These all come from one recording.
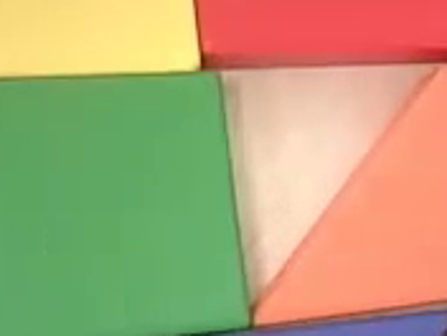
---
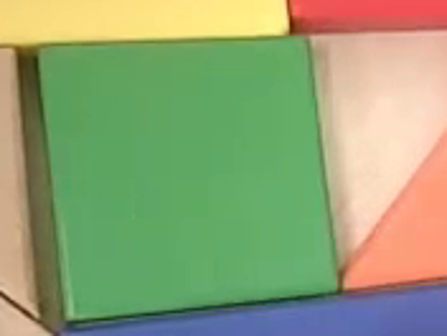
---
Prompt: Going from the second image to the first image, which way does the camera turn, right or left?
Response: right

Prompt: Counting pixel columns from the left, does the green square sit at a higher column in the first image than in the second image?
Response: no

